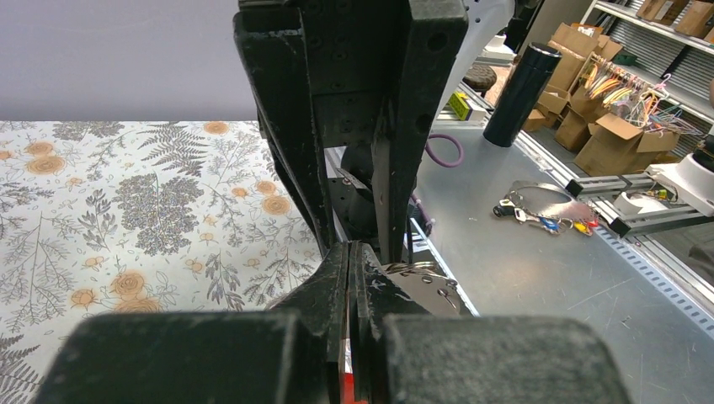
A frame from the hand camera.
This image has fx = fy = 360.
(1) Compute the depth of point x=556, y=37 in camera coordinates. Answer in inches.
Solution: 131.2
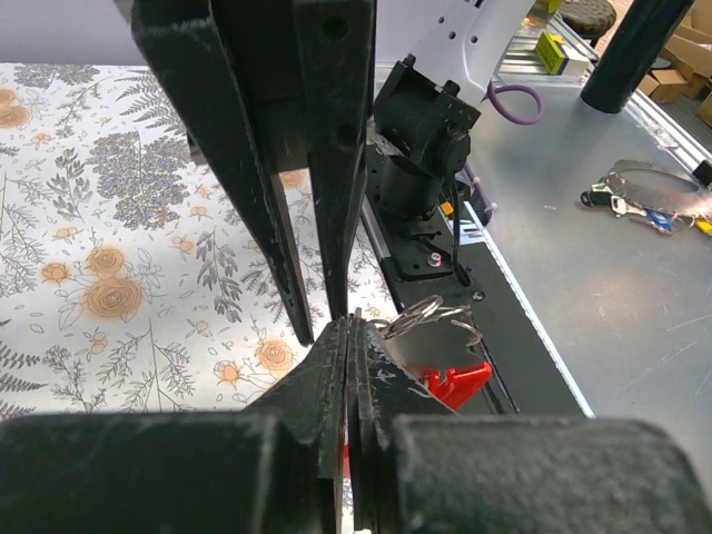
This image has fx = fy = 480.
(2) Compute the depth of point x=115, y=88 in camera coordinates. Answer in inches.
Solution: 22.7
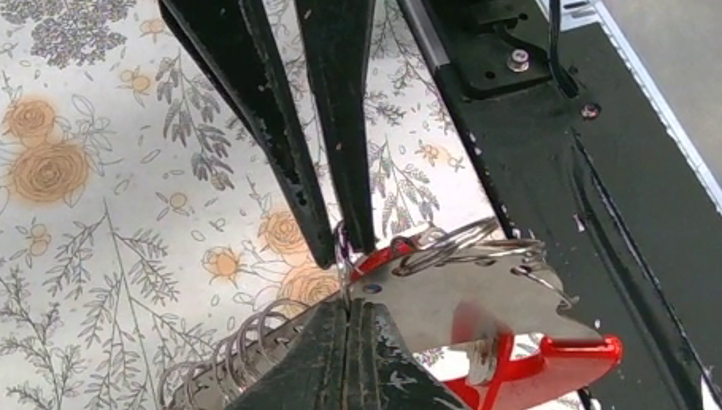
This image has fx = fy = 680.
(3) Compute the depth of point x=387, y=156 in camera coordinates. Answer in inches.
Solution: 15.8
